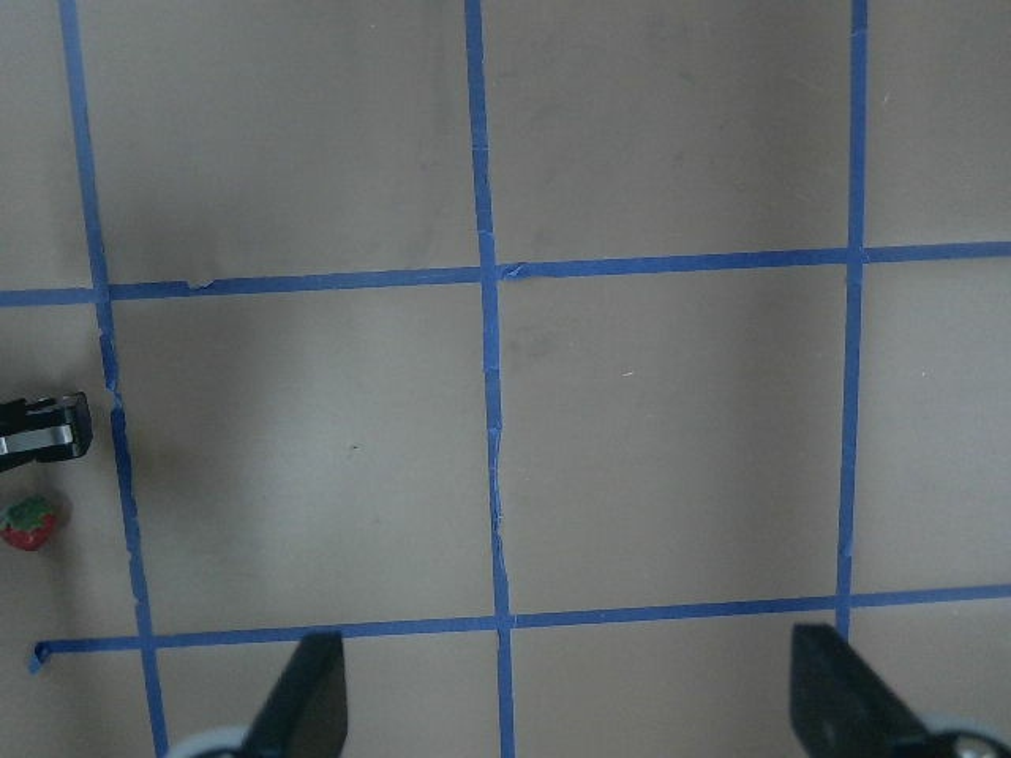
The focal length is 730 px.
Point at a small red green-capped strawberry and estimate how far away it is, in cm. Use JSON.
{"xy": [26, 521], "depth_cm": 46.5}
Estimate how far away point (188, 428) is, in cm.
47.7
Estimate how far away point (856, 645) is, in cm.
51.8
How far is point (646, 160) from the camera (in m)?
0.457
